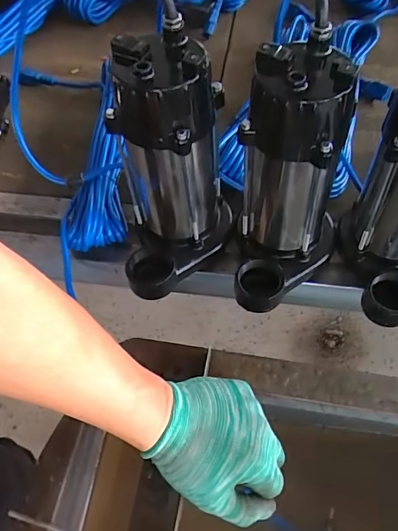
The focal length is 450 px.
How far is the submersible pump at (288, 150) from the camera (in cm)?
44.6
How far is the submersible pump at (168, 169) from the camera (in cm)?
45.8
